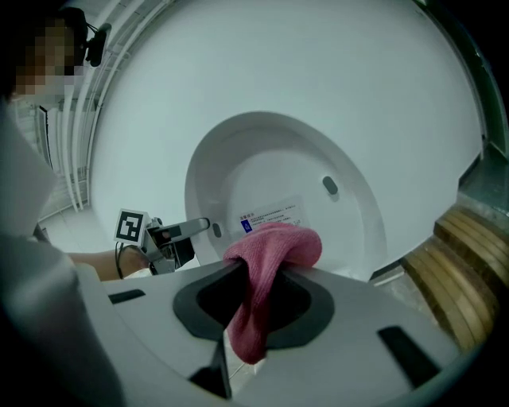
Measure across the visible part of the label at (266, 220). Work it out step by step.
Physical size ≈ 18.6 cm
Edges: (241, 227), (303, 211)
Size in the image = sqrt((303 - 241)^2 + (227 - 211)^2) = 64 px
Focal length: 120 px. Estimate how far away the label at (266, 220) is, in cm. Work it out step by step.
Distance from the camera = focal length * physical size / size in the image = 120 * 18.6 / 64 = 34.9 cm
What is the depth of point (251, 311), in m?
0.082
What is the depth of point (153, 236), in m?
0.188
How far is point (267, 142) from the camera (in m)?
0.316
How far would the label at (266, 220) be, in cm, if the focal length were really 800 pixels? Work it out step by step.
Distance from the camera = focal length * physical size / size in the image = 800 * 18.6 / 64 = 232.5 cm
